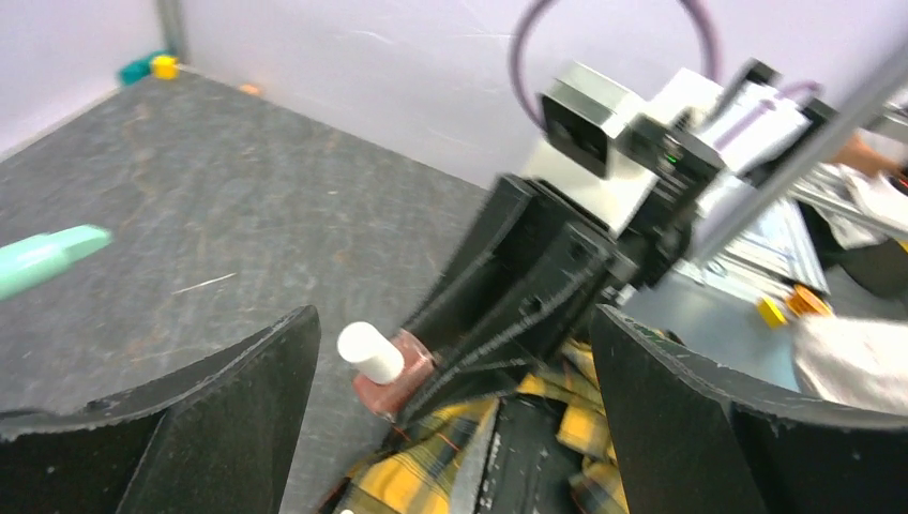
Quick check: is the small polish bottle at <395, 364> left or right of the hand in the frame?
Left.
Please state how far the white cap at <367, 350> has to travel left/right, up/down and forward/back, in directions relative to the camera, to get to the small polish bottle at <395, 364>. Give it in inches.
Right by 0.3 in, down by 0.4 in and forward by 0.8 in.
